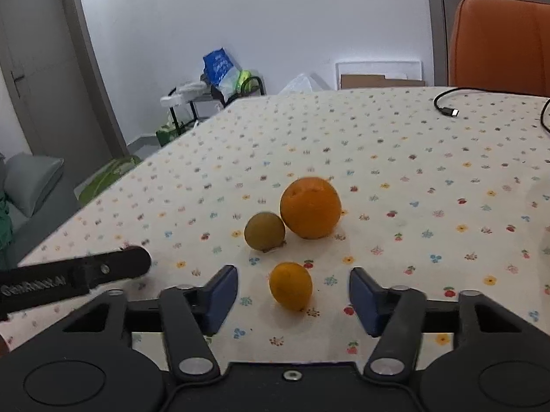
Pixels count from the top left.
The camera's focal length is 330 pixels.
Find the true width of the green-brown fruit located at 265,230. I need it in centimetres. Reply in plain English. In reality, the green-brown fruit located at 265,230 is 2.9 centimetres wide.
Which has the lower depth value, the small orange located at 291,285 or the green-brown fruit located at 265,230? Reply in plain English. Comparing the small orange located at 291,285 and the green-brown fruit located at 265,230, the smaller distance from the camera belongs to the small orange.
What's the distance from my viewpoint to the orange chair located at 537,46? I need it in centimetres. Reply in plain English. The orange chair located at 537,46 has a depth from the camera of 46.0 centimetres.
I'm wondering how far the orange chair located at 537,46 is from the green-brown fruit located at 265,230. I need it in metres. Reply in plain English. From the green-brown fruit located at 265,230 to the orange chair located at 537,46 it is 0.644 metres.
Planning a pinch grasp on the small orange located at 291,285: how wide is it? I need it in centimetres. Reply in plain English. The width of the small orange located at 291,285 is 2.4 centimetres.
